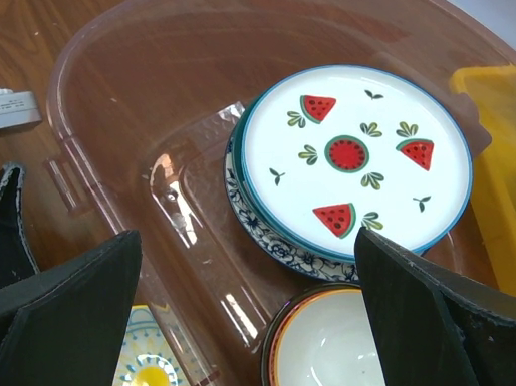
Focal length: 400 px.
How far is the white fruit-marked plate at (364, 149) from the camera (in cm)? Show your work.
Physical size ≈ 21.0 cm
Edges: (239, 177), (466, 146)
Apparent size = √((466 − 239)² + (177 − 146)²) = 229 px
Distance = focal length × physical size ÷ apparent size = 400 × 21.0 ÷ 229 = 36.7 cm
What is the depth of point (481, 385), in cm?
6.9
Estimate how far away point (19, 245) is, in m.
0.26
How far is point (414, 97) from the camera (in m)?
0.39
